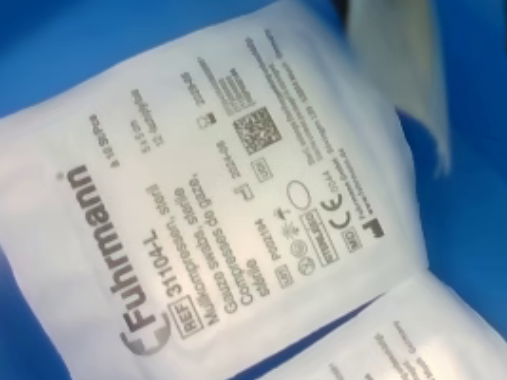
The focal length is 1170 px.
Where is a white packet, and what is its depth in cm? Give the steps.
Position in the image: (202, 204)
Opposite edges: (136, 56), (280, 348)
Size in pixels = sqrt((280 - 136)^2 + (348 - 56)^2) = 326 px
Actual size ≈ 6.9 cm
Depth = focal length * actual size / size in pixels = 1170 * 6.9 / 326 = 24.8 cm
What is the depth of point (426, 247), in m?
0.283
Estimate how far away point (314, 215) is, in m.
0.246
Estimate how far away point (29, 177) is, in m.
0.238
